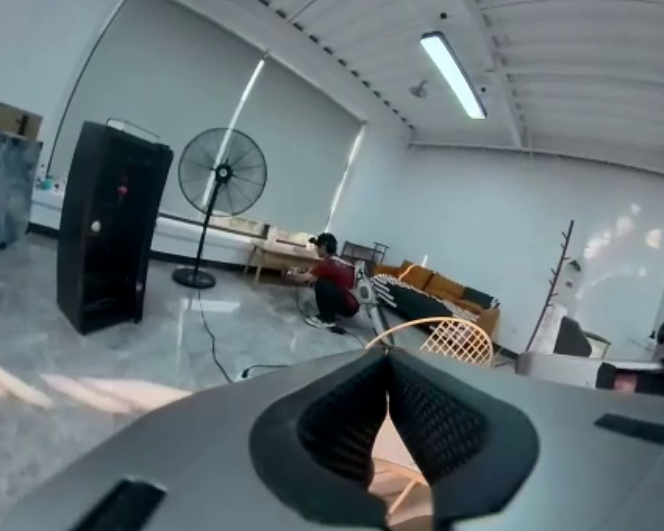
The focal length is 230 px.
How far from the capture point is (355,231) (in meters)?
3.772

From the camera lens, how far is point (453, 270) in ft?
9.967

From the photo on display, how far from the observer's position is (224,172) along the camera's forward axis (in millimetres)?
2021

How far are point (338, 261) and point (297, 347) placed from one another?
85.1cm

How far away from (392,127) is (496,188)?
191.8 centimetres

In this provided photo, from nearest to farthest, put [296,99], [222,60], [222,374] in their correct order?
[222,374]
[222,60]
[296,99]

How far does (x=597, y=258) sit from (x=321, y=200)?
369.6cm

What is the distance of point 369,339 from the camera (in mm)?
2209

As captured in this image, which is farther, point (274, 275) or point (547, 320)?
point (274, 275)

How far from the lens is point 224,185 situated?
2103 millimetres

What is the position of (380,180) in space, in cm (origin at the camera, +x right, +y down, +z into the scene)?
(78.0, -141.9, 369.5)

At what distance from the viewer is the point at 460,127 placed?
110.98 inches

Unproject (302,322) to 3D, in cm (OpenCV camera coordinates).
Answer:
(-27.6, 52.2, 220.3)

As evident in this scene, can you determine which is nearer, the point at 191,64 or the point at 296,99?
the point at 191,64

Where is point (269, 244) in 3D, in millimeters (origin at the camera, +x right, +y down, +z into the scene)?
(-755, -243, 2872)

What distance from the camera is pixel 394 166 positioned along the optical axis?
3.755 metres

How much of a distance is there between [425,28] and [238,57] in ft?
6.925

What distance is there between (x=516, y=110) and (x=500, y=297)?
2347 mm

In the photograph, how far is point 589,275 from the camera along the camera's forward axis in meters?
1.677

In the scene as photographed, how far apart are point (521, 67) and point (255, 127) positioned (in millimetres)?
2947

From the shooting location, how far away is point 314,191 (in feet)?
10.870

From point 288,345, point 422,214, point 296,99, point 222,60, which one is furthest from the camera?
point 422,214
